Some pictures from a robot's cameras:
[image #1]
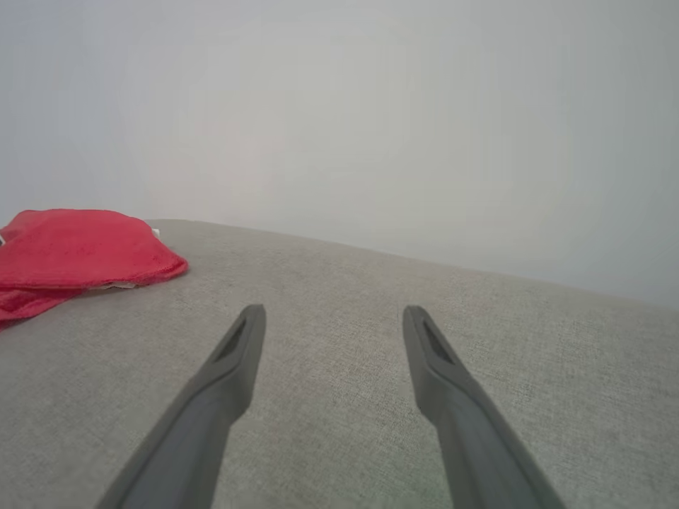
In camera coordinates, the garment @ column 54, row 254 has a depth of 332 mm.
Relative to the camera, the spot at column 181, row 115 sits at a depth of 631 mm.
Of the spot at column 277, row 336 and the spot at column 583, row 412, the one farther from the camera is the spot at column 277, row 336.
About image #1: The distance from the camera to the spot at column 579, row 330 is 244 mm.
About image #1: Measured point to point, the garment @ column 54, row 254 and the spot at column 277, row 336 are 257 mm apart.
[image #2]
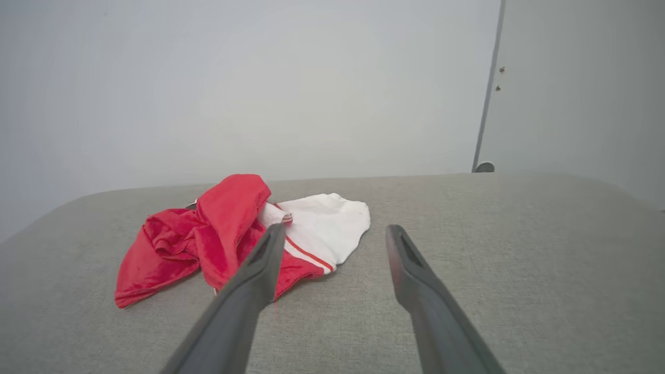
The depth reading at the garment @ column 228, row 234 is 243 mm.
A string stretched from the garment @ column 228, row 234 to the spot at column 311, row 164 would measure 444 mm.
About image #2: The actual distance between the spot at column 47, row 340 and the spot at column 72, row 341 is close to 37 mm.
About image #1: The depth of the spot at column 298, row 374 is 218 mm.
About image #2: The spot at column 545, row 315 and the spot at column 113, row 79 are 895 mm apart.
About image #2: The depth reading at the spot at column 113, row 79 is 611 mm.
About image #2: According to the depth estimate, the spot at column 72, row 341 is 240 mm from the camera.
